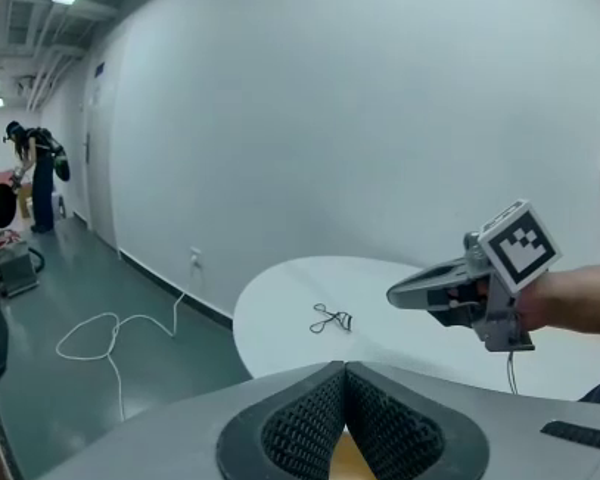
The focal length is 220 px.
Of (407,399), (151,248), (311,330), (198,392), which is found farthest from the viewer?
(151,248)

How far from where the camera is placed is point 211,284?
1.303m

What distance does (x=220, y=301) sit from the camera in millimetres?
1305

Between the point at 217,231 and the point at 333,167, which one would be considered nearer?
the point at 333,167

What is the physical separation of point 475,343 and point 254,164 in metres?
0.987

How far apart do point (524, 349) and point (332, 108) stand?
2.769 feet

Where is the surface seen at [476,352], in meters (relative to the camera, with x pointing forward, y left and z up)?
(0.337, -0.358, -0.234)

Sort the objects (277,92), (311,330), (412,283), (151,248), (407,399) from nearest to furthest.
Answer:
(407,399) → (412,283) → (311,330) → (277,92) → (151,248)

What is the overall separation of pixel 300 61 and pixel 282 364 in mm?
976

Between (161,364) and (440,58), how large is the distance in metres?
1.780

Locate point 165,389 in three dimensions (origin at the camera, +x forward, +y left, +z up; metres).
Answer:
(0.889, 0.671, -0.697)

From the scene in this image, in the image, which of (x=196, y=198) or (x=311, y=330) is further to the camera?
(x=196, y=198)

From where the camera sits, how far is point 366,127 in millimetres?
696

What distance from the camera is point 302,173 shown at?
849 millimetres

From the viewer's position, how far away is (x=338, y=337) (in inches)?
14.74

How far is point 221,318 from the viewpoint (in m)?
1.337

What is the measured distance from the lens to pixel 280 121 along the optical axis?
2.753 feet

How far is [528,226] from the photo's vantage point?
14.0 cm

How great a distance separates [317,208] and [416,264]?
1.401ft

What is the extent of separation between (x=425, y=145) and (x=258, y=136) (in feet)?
2.130

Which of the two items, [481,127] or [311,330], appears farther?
[481,127]

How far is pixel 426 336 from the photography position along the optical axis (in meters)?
0.385

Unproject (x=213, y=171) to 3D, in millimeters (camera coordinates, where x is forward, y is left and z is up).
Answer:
(1069, 430, 335)
